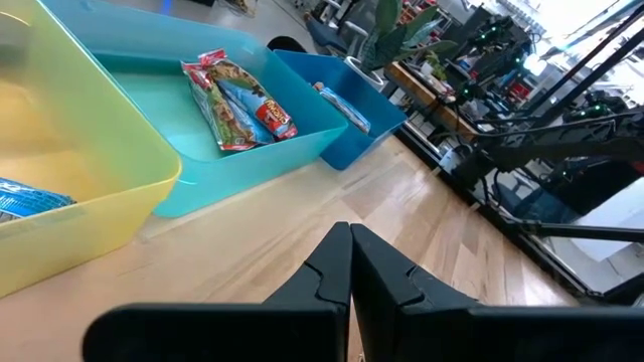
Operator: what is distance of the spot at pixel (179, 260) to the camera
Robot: 8.6 in.
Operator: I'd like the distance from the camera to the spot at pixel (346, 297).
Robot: 2.4 in.
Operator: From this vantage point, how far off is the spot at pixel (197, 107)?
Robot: 14.2 in.
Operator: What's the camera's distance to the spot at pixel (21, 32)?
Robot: 8.8 in.
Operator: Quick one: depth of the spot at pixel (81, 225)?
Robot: 6.2 in.
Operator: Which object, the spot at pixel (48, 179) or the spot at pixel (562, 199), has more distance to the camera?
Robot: The spot at pixel (562, 199).
